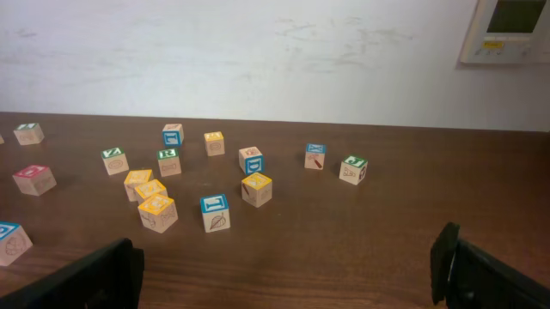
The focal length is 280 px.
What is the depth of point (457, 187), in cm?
41.9
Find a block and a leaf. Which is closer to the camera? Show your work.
Block: at (35, 180), depth ≈ 38.0 cm
Leaf: at (218, 220), depth ≈ 32.9 cm
Depths: 32.9 < 38.0
Closer: leaf
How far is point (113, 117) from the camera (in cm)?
63.8
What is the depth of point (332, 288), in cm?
27.0
